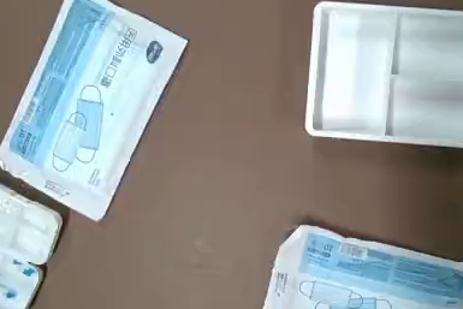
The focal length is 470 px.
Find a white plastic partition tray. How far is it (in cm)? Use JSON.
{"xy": [398, 75], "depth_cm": 53.2}
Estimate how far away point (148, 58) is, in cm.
54.6
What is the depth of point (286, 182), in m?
0.562
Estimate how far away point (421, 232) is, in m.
0.562
